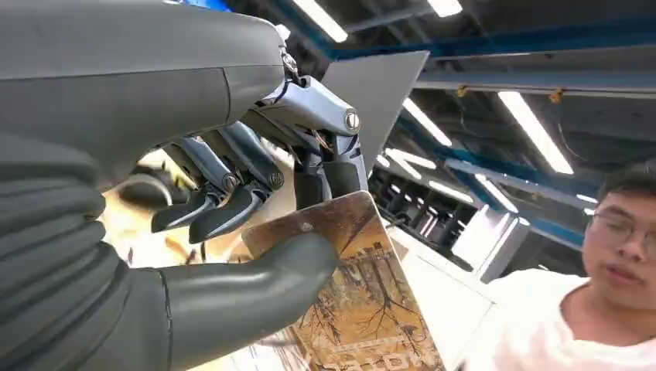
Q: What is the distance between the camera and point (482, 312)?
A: Approximately 496 mm.
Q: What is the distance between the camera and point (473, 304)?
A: 487 mm or so.
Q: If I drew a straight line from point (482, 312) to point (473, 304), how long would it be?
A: Just about 24 mm.
